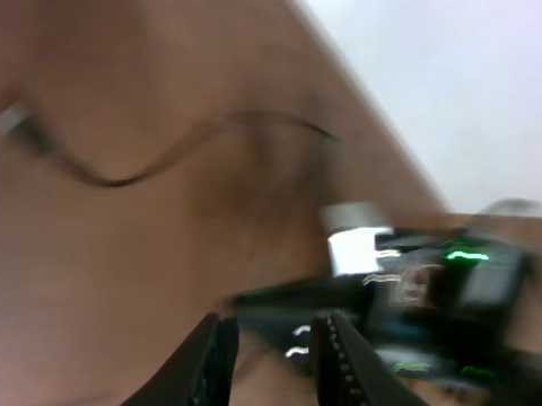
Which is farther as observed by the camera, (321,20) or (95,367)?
(321,20)

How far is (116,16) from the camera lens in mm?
342

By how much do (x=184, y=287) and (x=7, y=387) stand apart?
17.2cm

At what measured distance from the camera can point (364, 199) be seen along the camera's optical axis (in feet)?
2.294

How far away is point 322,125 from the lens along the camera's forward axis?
0.589m

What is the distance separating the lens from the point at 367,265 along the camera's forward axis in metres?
0.242

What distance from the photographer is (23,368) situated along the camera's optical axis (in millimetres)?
297

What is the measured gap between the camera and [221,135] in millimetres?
439

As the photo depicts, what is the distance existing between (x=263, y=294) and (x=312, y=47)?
16.98 inches

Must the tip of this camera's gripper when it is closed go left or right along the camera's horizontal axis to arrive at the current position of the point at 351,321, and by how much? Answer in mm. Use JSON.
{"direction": "right", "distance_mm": 57}

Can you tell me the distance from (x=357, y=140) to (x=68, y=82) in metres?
0.489

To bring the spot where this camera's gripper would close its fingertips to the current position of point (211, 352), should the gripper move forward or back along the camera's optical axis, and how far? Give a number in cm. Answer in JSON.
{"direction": "back", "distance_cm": 1.9}

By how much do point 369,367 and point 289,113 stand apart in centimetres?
48.9

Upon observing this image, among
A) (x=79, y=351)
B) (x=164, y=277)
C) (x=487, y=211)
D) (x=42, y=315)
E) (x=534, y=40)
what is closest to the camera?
(x=42, y=315)

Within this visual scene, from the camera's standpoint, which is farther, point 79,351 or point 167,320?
point 167,320

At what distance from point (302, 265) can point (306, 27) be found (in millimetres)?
361

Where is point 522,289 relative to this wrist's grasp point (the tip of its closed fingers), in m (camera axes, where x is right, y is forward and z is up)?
(0.170, 0.149, -0.025)

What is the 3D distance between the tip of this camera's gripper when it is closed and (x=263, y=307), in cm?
16.9

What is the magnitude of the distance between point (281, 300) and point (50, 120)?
24.0 centimetres

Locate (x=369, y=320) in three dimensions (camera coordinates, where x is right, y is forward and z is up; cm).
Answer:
(7.1, 26.4, -8.5)

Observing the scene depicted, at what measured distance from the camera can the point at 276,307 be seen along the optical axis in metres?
0.258

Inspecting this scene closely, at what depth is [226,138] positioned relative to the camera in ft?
1.459

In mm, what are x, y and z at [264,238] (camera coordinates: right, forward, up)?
(-8, 499, -48)

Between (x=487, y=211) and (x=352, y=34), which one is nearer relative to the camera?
(x=352, y=34)

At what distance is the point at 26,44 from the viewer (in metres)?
0.291

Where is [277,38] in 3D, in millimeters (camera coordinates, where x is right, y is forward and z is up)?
(9, 505, 226)

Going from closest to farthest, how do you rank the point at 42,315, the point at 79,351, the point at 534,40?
the point at 42,315 < the point at 79,351 < the point at 534,40
